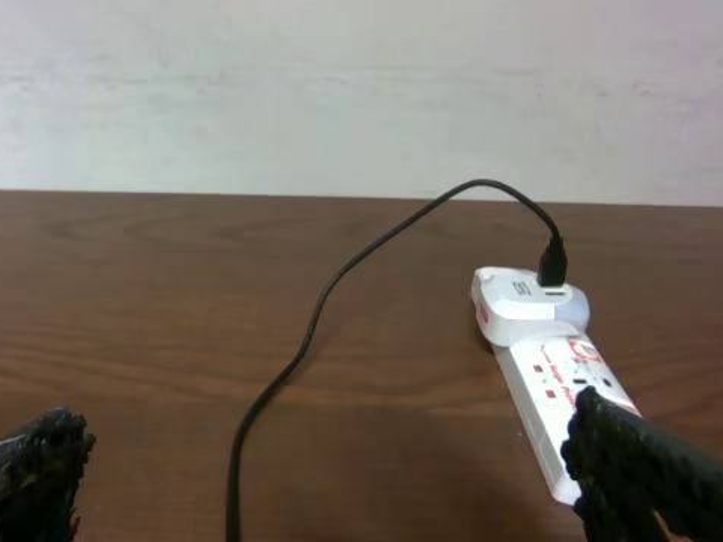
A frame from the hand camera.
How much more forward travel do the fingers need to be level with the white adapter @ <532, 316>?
211 mm

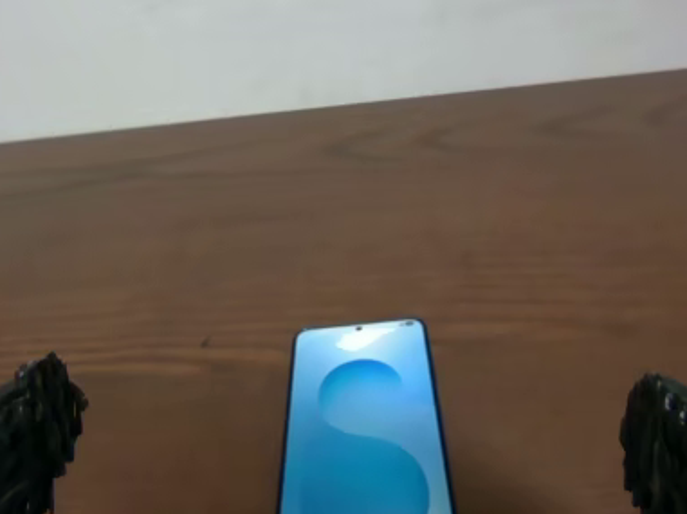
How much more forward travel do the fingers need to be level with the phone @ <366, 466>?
109 mm

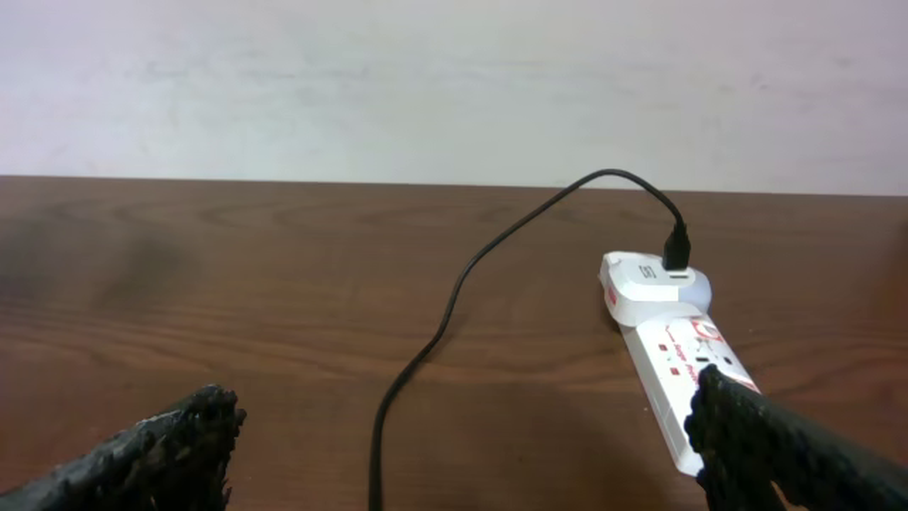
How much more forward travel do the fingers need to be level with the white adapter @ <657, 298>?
212 mm

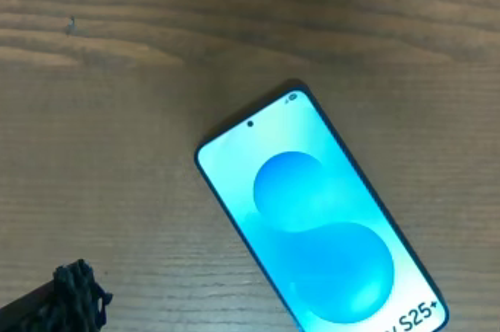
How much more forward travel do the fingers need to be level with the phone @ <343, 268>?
130 mm

